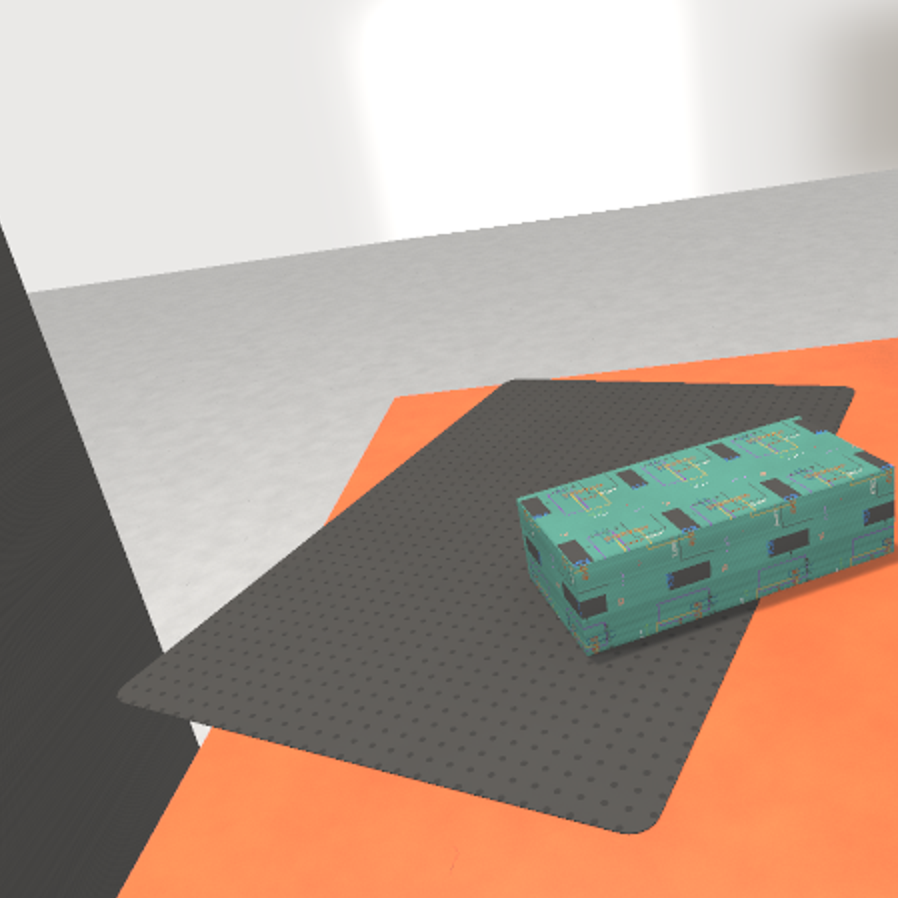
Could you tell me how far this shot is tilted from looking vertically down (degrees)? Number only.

68

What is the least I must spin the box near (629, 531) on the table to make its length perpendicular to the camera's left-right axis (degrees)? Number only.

79

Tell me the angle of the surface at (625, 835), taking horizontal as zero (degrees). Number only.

6

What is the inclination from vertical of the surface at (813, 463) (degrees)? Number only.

90

